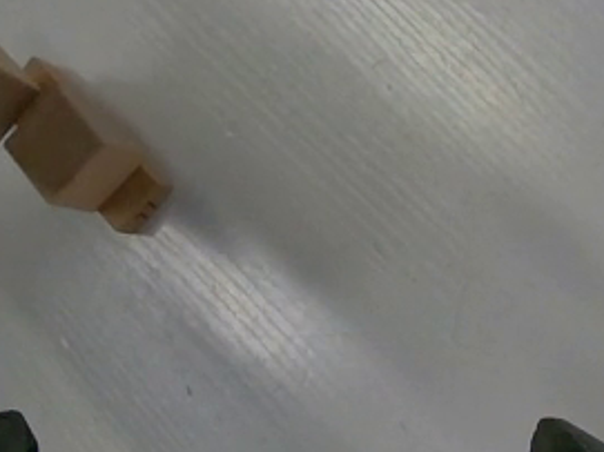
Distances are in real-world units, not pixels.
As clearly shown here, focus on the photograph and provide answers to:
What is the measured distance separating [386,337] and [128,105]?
13.5cm

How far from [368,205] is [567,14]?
0.090 metres

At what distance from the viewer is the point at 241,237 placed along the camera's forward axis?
325 millimetres

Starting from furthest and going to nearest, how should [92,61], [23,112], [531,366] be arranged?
1. [92,61]
2. [23,112]
3. [531,366]

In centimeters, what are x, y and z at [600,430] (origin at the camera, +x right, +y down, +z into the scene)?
(9.8, 6.7, 27.9)

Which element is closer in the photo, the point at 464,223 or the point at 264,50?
the point at 464,223

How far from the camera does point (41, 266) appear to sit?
35.2 centimetres

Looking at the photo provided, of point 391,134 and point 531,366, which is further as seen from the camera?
point 391,134

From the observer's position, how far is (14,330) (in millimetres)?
354

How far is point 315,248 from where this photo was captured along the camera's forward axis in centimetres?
31.5

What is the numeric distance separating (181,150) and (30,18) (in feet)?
0.288

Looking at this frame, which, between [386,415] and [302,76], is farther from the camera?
[302,76]

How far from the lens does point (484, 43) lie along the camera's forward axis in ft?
0.990

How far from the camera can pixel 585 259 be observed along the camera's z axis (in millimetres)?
285

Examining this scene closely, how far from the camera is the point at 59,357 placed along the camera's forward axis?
346 millimetres

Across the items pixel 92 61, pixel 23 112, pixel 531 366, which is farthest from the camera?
pixel 92 61

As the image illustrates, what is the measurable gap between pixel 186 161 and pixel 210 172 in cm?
1.1

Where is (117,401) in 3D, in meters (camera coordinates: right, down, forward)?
(-0.072, 0.069, 0.337)

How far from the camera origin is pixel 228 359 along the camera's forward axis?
1.060ft

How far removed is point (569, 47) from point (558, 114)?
22 mm

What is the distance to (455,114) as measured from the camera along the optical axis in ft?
0.994

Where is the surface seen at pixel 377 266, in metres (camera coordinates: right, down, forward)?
(0.027, 0.014, 0.307)

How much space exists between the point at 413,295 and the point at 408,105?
65 mm
